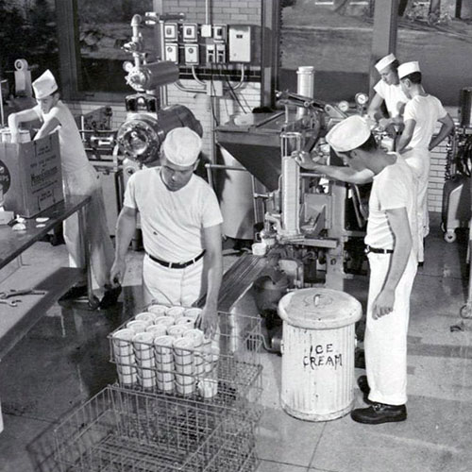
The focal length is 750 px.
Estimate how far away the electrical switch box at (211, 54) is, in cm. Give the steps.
Edge pixels: (210, 43), (211, 64)
True size ≈ 20.6 cm
Size in the image = sqrt((211 - 210)^2 + (64 - 43)^2) = 21 px
Depth = focal length * true size / size in the image = 750 * 20.6 / 21 = 735.7 cm
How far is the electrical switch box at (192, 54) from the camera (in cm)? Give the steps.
Edge pixels: (191, 43), (191, 65)
True size ≈ 21.4 cm
Size in the image = 65 - 43 = 22 px
Depth = focal length * true size / size in the image = 750 * 21.4 / 22 = 729.5 cm
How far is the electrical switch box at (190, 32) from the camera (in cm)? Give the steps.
Edge pixels: (190, 23), (190, 42)
True size ≈ 18.3 cm
Size in the image = 42 - 23 = 19 px
Depth = focal length * true size / size in the image = 750 * 18.3 / 19 = 722.4 cm
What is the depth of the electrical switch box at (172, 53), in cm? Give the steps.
Edge pixels: (175, 43), (176, 64)
True size ≈ 21.1 cm
Size in the image = sqrt((176 - 175)^2 + (64 - 43)^2) = 21 px
Depth = focal length * true size / size in the image = 750 * 21.1 / 21 = 753.6 cm
